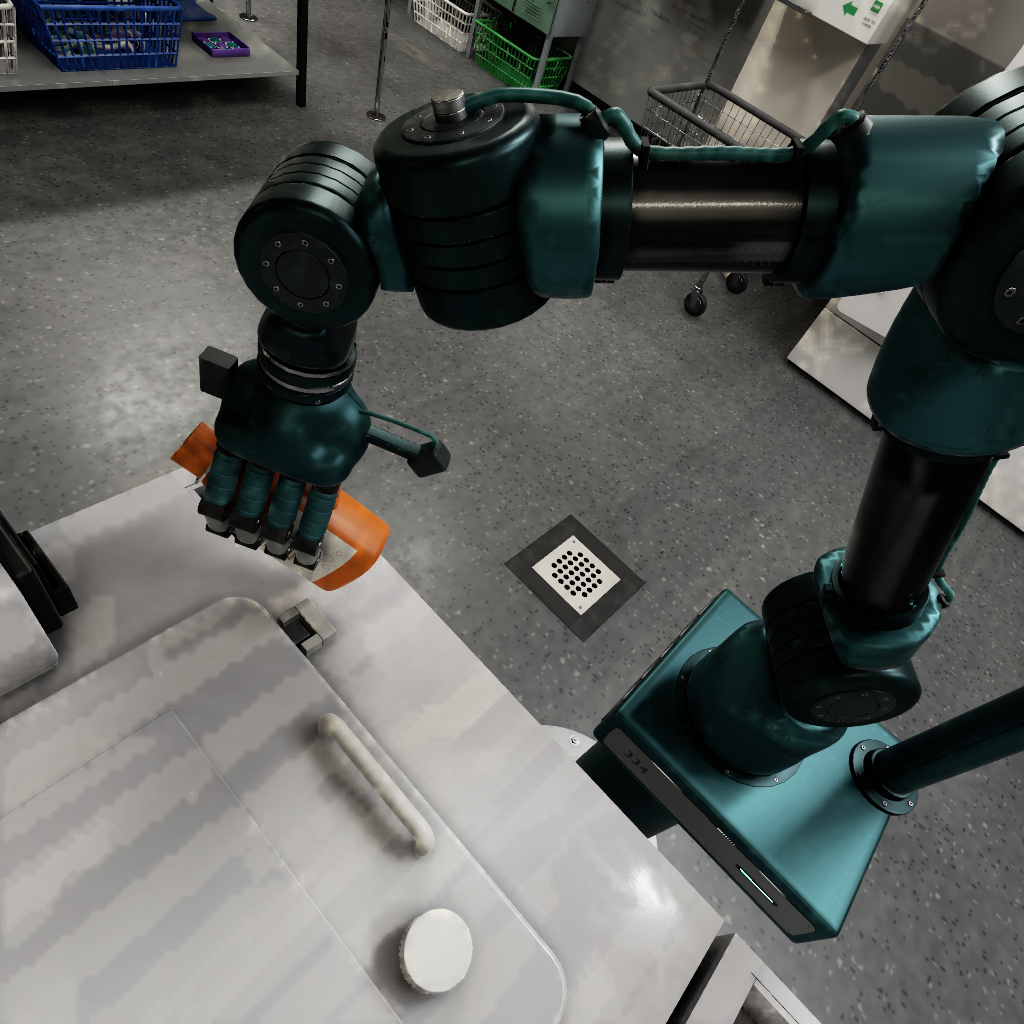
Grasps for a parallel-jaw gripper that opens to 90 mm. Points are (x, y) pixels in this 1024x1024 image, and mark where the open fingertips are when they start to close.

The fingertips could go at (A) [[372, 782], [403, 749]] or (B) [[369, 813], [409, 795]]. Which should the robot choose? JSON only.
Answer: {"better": "B", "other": "finger_hits_object"}

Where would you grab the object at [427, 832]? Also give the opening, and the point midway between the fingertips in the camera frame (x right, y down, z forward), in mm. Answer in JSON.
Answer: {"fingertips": [[355, 800], [391, 769]], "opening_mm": 35, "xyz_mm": [-109, 215, 509]}

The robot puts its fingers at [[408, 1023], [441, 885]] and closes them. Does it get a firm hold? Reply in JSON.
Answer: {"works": true}

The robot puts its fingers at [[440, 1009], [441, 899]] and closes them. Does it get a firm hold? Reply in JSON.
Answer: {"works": true}

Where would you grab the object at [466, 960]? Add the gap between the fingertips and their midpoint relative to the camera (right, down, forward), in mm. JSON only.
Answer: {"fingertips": [[416, 899], [450, 1008]], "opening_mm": 69, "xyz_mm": [-56, 309, 455]}

